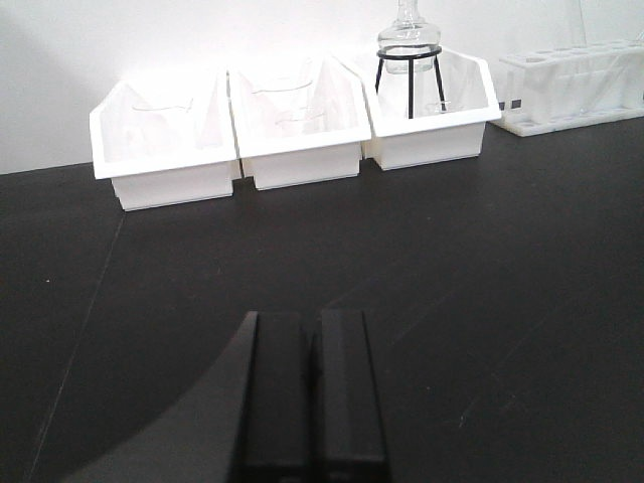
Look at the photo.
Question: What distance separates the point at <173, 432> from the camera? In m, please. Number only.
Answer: 0.072

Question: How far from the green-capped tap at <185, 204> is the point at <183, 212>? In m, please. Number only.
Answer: No green-capped tap in view.

